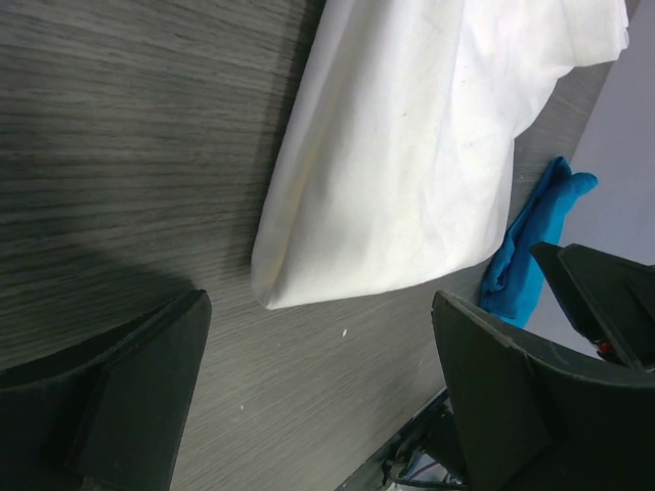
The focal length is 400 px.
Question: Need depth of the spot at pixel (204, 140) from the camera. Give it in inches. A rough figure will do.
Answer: about 5 in

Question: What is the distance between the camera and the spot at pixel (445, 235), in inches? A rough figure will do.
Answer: about 9 in

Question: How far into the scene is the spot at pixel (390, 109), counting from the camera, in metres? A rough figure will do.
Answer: about 0.15 m

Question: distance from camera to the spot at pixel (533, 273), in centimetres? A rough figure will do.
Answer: about 47 cm

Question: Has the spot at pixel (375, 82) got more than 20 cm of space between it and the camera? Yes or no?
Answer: no

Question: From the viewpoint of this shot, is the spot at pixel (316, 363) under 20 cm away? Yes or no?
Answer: no

